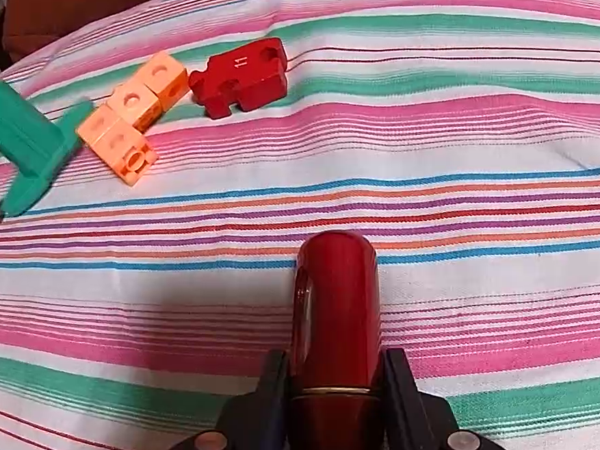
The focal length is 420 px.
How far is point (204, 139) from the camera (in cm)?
17.9
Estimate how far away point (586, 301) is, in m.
0.12
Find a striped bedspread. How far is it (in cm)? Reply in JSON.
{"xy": [593, 153], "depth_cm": 14.3}
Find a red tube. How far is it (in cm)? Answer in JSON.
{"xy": [334, 413], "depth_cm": 10.0}
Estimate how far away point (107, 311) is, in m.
0.15
